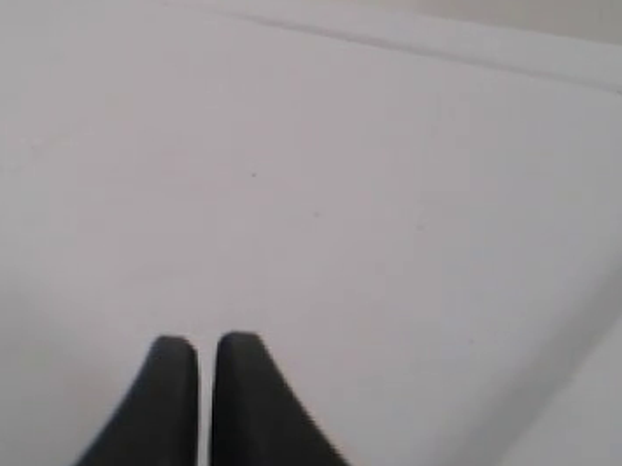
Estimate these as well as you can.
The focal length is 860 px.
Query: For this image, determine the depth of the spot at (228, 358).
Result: Approximately 11.1 cm.
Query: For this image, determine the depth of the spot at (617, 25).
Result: Approximately 45.3 cm.
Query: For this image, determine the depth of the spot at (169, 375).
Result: Approximately 10.3 cm.
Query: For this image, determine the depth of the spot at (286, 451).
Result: Approximately 8.8 cm.
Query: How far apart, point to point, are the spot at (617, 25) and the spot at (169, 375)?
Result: Somewhere around 40.8 cm.
